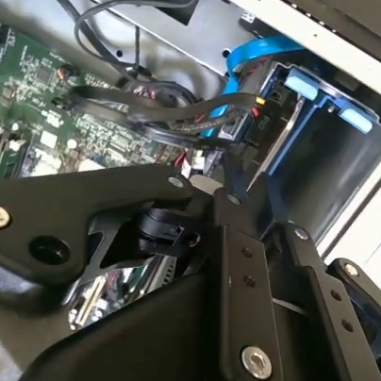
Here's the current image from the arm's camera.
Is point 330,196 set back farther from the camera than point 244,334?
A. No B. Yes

B. Yes

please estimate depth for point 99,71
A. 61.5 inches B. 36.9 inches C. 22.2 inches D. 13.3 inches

D. 13.3 inches

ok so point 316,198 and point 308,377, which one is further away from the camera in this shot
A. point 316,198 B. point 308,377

A. point 316,198

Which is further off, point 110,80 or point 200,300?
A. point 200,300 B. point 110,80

B. point 110,80

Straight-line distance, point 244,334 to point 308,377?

0.7 inches

